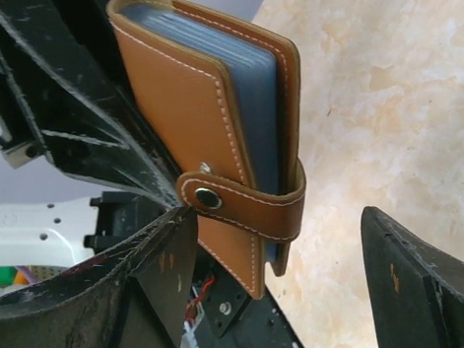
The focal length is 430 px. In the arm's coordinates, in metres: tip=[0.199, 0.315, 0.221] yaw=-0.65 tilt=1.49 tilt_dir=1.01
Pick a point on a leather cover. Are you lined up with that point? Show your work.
Leather cover: at (180, 82)
Going straight down, the gripper lands at: (275, 215)
Offset right in the image ≈ 0.011 m, ignoring height (the point only appears left of the landing spot because of the viewpoint)
Offset up in the image ≈ 0.022 m
Image right, in the arm's axes = (cos(yaw), sin(yaw)) = (cos(-0.65), sin(-0.65)) = (0.796, -0.605)
Image up, in the arm's axes = (-sin(yaw), cos(yaw)) = (0.605, 0.796)
Move = offset right * image right + offset up * image up = 0.011 * (0.796, -0.605) + 0.022 * (0.605, 0.796) = (0.022, 0.011) m
Target = tip + move = (0.199, 0.315) + (0.022, 0.011) = (0.221, 0.326) m
Distance to move = sqrt(0.022^2 + 0.011^2) = 0.025 m
Lined up (within 0.02 m)? 0.025 >= 0.02, so no
